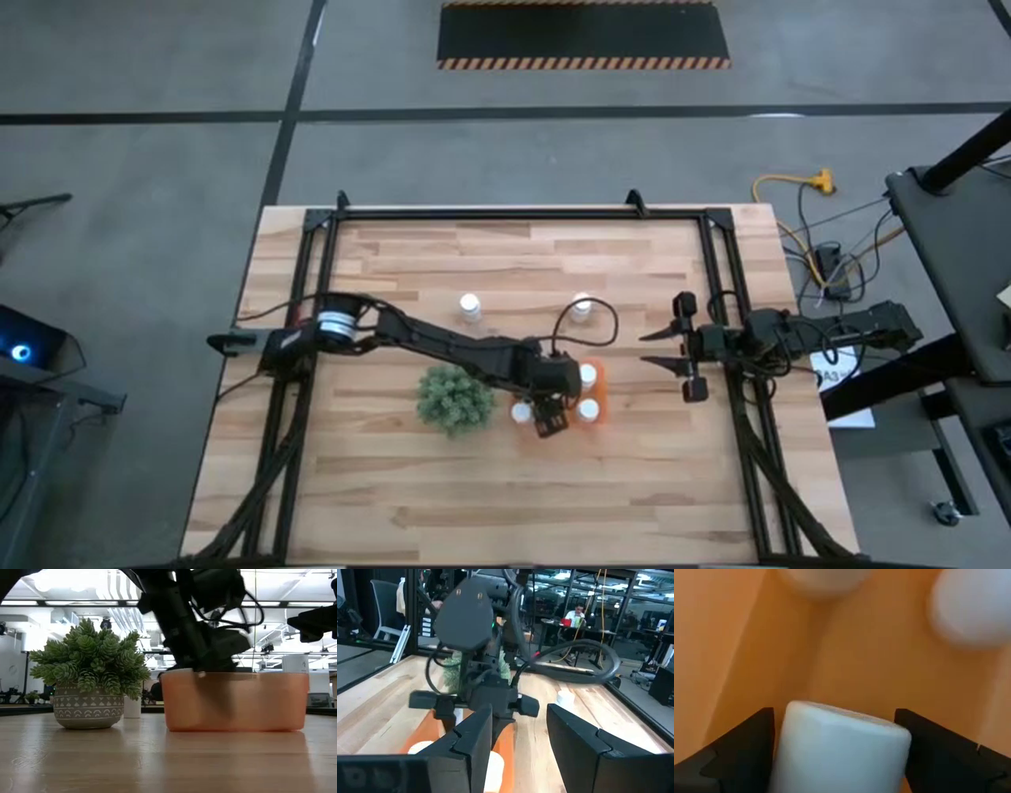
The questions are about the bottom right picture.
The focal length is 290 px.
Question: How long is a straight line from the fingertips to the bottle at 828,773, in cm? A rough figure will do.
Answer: 3 cm.

